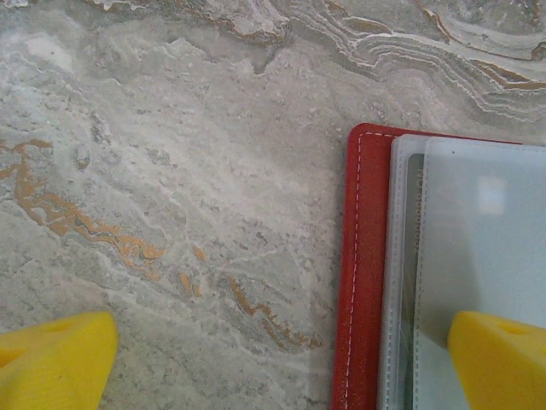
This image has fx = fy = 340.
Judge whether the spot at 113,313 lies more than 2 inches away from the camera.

Yes.

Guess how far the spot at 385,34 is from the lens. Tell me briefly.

4.6 inches or so.

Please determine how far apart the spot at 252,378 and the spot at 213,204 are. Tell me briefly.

Estimated: 2.1 inches.

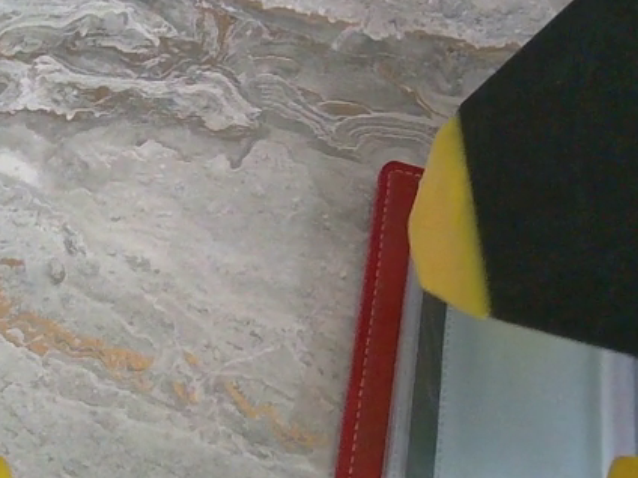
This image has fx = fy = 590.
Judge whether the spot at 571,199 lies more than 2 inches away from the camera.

Yes.

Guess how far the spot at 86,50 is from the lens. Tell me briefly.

7.8 inches or so.

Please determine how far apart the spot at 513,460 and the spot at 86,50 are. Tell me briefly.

Estimated: 7.4 inches.

